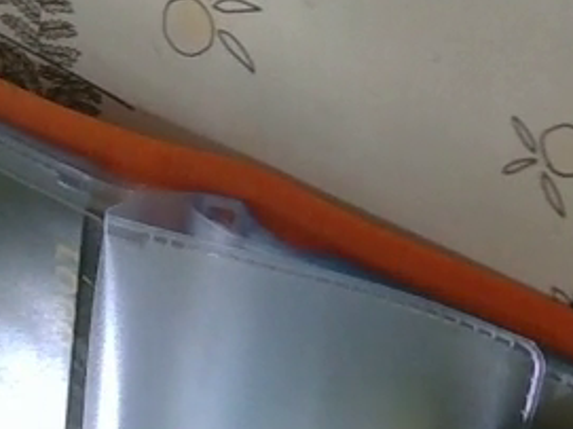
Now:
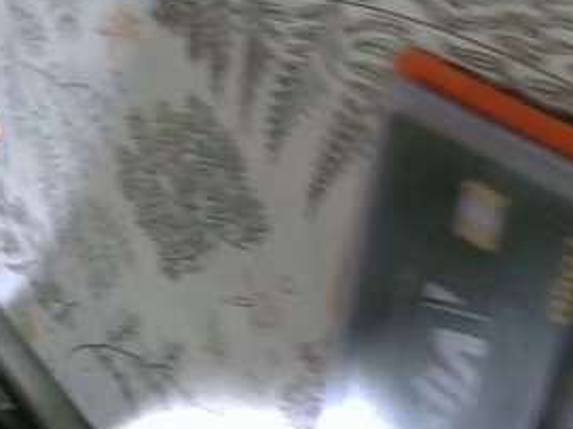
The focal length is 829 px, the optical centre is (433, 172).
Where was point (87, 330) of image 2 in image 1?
out of view
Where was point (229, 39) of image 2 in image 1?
out of view
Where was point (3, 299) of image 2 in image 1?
out of view
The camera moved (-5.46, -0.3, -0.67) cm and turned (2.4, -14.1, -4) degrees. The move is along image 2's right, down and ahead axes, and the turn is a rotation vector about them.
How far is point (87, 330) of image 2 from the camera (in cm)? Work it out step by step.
In image 1: out of view, so can't triangulate
Depth by eye ≈ 29.1 cm
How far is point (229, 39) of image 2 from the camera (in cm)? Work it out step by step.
In image 1: out of view, so can't triangulate
Depth by eye ≈ 20.8 cm
